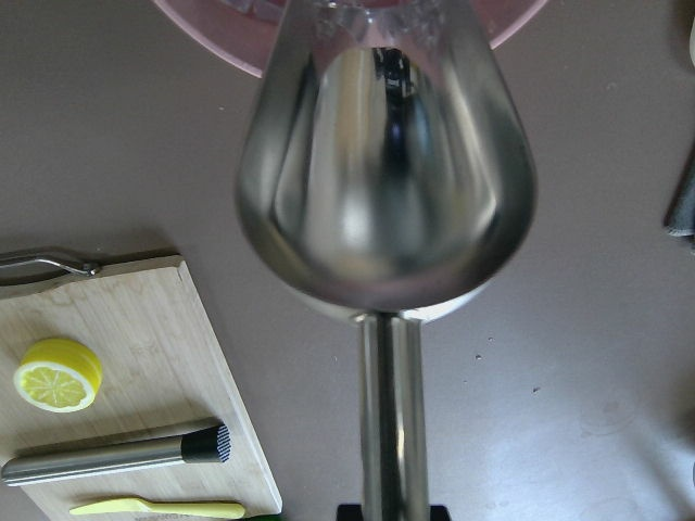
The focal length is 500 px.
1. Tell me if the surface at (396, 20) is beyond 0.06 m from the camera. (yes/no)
yes
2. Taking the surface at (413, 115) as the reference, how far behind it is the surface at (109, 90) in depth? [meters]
0.183 m
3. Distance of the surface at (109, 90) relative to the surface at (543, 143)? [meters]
0.278 m
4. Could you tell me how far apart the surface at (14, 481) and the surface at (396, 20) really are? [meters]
0.509 m
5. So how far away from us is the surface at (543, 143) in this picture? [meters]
0.336 m
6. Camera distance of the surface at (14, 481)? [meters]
0.442 m
